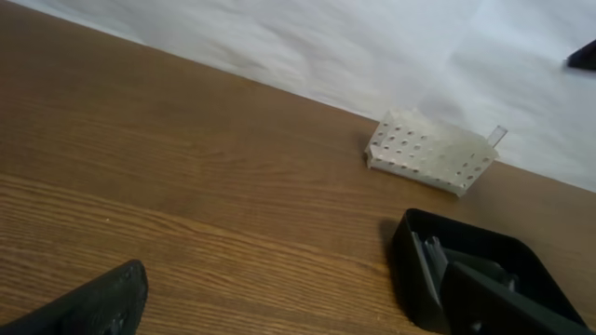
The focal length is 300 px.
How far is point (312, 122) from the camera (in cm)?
54.5
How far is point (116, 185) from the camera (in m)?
0.303
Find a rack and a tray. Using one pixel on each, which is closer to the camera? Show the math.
Rack: at (430, 154), depth ~ 47.1 cm
Tray: at (484, 278), depth ~ 8.3 cm
Depths: 8.3 < 47.1
Answer: tray
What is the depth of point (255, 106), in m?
0.523
